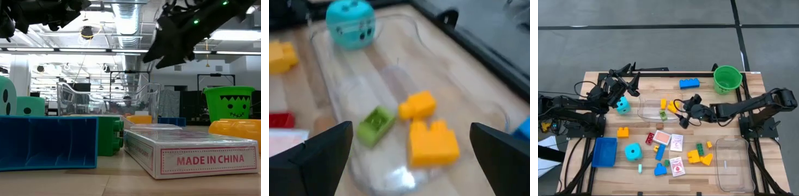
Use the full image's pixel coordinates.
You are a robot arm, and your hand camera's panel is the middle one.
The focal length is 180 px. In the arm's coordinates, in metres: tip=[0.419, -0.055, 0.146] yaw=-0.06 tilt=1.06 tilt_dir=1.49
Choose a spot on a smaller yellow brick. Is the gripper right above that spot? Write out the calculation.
Smaller yellow brick: at (418, 104)
Going straight down, the gripper lands at: (398, 191)
Gap right in the image ≈ 0.029 m
Gap up in the image ≈ 0.116 m
Image right, in the arm's axes = (cos(yaw), sin(yaw)) = (cos(-0.06), sin(-0.06)) = (0.998, -0.060)
Image up, in the arm's axes = (-sin(yaw), cos(yaw)) = (0.060, 0.998)
Move = gap right * image right + gap up * image up = 0.029 * (0.998, -0.060) + 0.116 * (0.060, 0.998) = (0.036, 0.114) m
Target = tip + move = (0.419, -0.055) + (0.036, 0.114) = (0.455, 0.059) m
Distance to move = sqrt(0.036^2 + 0.114^2) = 0.120 m
Lined up (within 0.02 m)? 0.120 >= 0.02, so no
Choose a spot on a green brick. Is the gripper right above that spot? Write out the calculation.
Green brick: at (375, 123)
Going straight down, the gripper lands at: (398, 191)
Gap right in the image ≈ -0.035 m
Gap up in the image ≈ 0.085 m
Image right, in the arm's axes = (cos(yaw), sin(yaw)) = (cos(-0.06), sin(-0.06)) = (0.998, -0.060)
Image up, in the arm's axes = (-sin(yaw), cos(yaw)) = (0.060, 0.998)
Move = gap right * image right + gap up * image up = -0.035 * (0.998, -0.060) + 0.085 * (0.060, 0.998) = (-0.030, 0.087) m
Target = tip + move = (0.419, -0.055) + (-0.030, 0.087) = (0.389, 0.032) m
Distance to move = sqrt((-0.030)^2 + 0.087^2) = 0.092 m
Lined up (within 0.02 m)? 0.092 >= 0.02, so no
